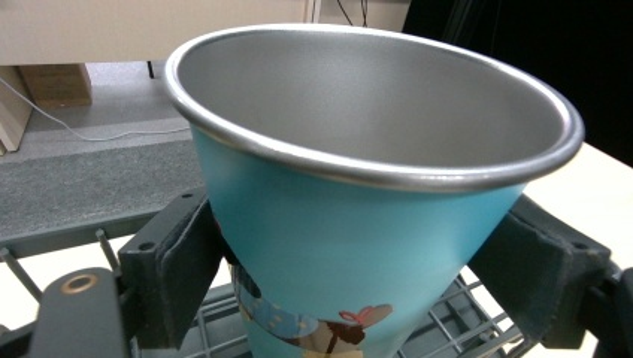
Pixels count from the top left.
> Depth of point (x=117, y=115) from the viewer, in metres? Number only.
1.504
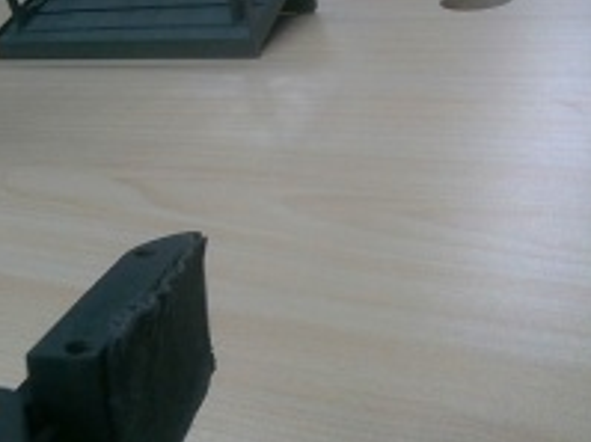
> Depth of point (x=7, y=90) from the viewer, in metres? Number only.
0.436
